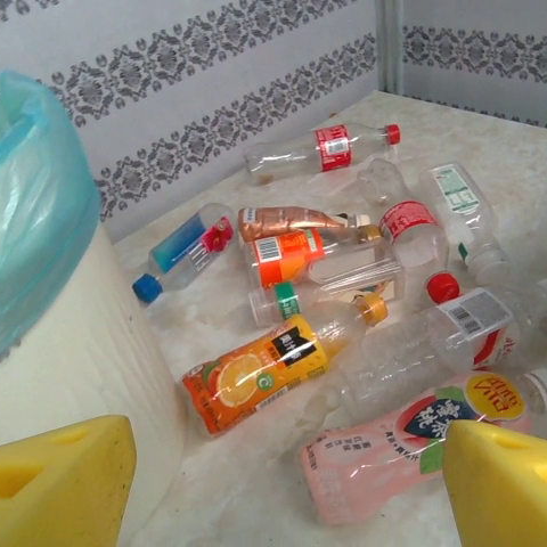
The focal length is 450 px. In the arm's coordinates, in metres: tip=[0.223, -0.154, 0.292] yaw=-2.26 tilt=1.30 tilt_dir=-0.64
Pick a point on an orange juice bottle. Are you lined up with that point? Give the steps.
Orange juice bottle: at (259, 375)
Spot straight below the gripper: below the picture
Gap right in the picture: about -0.063 m
Gap up in the picture: about 0.187 m
Picture right, in the arm's axes = (cos(yaw), sin(yaw)) = (cos(-2.26), sin(-2.26)) = (-0.636, -0.772)
Picture up, in the arm's axes = (-sin(yaw), cos(yaw)) = (0.772, -0.636)
Move = gap right * picture right + gap up * picture up = -0.063 * (-0.636, -0.772) + 0.187 * (0.772, -0.636) = (0.184, -0.070) m
Goal = tip + move = (0.223, -0.154) + (0.184, -0.070) = (0.407, -0.224) m
Distance to move = sqrt(0.184^2 + (-0.070)^2) = 0.197 m
Lined up (within 0.02 m)? 0.197 >= 0.02, so no
